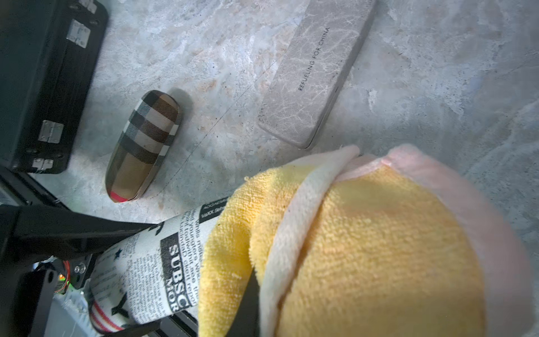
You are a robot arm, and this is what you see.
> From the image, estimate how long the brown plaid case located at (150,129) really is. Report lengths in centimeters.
16.7 centimetres
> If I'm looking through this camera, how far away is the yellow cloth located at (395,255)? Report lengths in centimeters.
6.7 centimetres
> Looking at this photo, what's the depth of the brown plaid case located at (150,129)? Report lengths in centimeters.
26.1 centimetres
